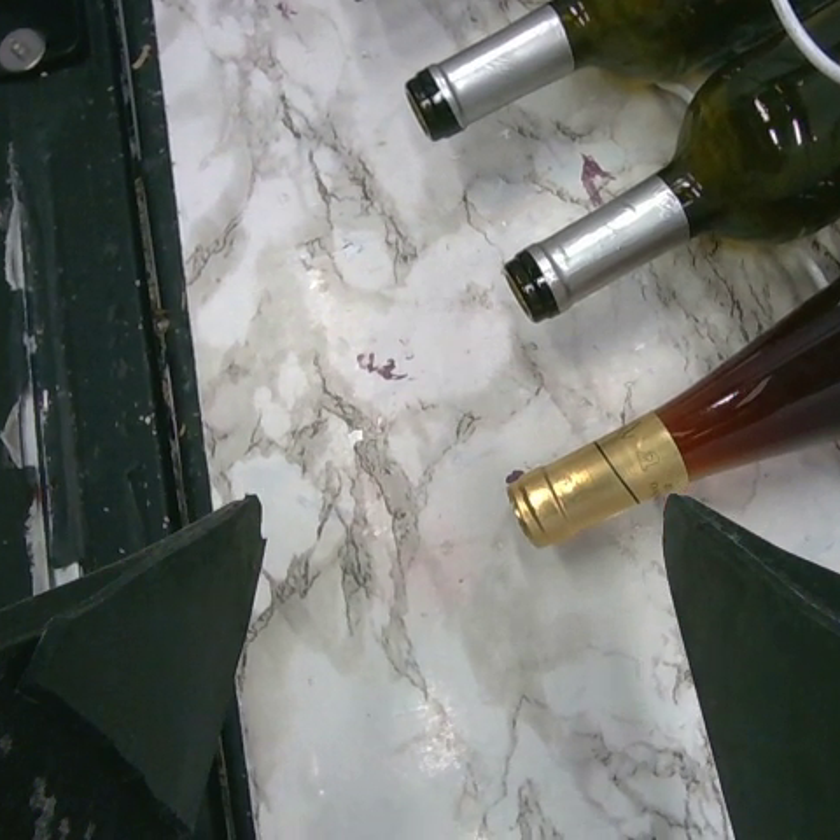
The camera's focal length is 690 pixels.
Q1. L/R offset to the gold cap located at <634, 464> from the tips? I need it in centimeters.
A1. Roughly 5.9 centimeters right.

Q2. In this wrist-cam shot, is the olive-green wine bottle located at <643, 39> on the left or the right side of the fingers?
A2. The olive-green wine bottle located at <643, 39>? right.

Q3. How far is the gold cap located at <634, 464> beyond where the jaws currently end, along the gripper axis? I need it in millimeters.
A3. About 66 millimeters, forward only.

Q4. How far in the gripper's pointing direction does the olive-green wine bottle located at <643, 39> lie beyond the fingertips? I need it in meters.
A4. Approx. 0.220 meters.

